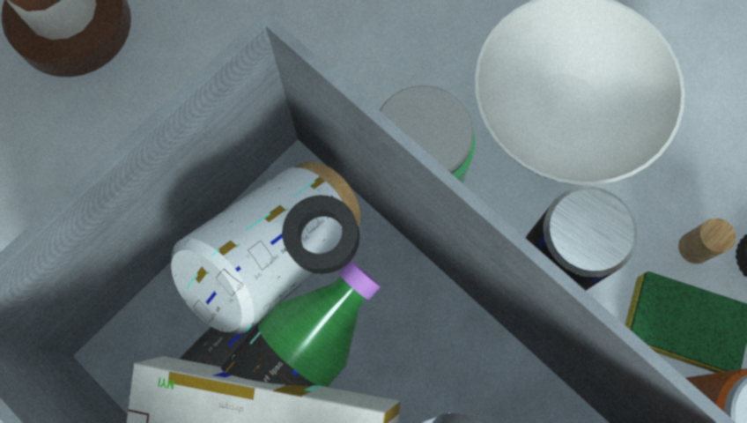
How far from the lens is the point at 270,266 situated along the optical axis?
1.783 ft

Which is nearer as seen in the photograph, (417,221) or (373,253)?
(417,221)

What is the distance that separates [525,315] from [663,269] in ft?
0.606

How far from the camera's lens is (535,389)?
2.180 ft

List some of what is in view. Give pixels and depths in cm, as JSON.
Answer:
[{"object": "cylinder", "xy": [706, 241], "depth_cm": 65.2}, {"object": "bottle", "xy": [306, 334], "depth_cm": 52.9}]

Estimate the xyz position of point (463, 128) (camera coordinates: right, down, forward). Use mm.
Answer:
(74, -68, 618)

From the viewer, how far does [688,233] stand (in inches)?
27.07

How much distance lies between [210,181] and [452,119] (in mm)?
209

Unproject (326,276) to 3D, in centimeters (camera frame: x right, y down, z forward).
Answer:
(-4.3, 5.9, 69.3)

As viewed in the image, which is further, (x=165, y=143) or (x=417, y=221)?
(x=417, y=221)

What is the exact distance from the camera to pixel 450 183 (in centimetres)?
48.9

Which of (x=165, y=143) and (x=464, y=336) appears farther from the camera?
(x=464, y=336)

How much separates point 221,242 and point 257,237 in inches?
1.06

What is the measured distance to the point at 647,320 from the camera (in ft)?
2.155

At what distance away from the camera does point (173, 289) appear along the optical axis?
691 millimetres

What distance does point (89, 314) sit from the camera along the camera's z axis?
63.7 cm

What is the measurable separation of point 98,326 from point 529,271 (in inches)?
15.53

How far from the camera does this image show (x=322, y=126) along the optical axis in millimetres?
616
